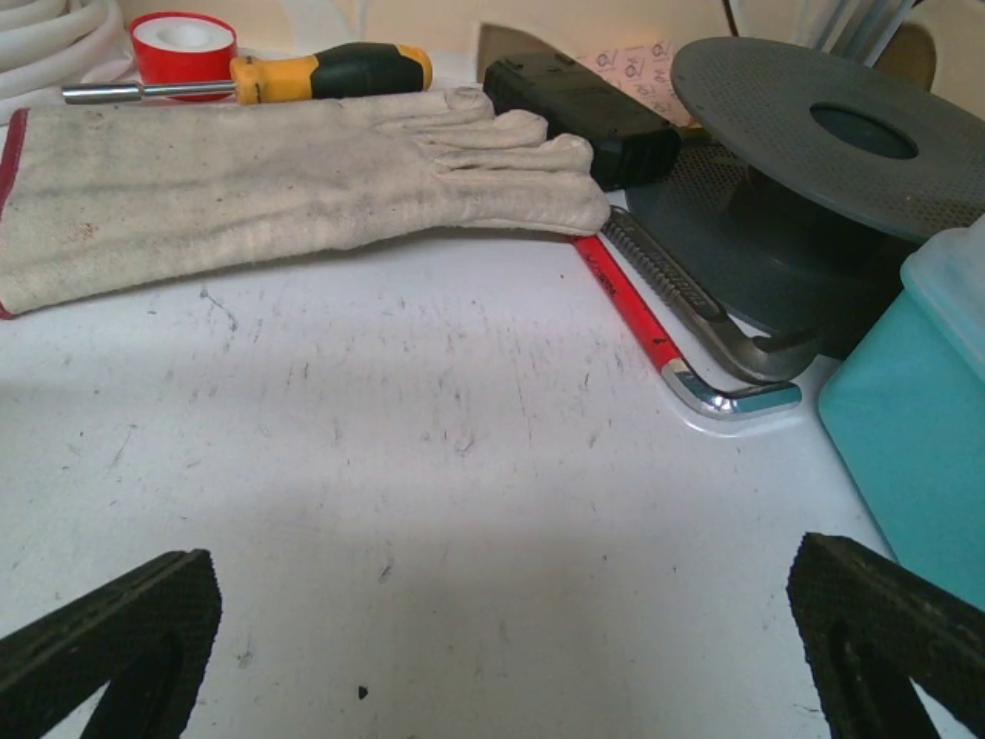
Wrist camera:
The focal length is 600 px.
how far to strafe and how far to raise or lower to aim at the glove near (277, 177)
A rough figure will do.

3 inches to the left, 1 inch up

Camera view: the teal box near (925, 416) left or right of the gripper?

right

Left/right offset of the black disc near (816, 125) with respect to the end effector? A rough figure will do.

5 inches to the right

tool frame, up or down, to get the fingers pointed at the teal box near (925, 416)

down

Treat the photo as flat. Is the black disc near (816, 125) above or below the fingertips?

above

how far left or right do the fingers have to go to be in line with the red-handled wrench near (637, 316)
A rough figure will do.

2 inches to the right

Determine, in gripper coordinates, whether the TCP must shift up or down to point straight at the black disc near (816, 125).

up

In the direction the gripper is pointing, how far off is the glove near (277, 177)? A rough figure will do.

7 inches

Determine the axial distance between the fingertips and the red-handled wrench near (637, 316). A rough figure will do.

6 inches

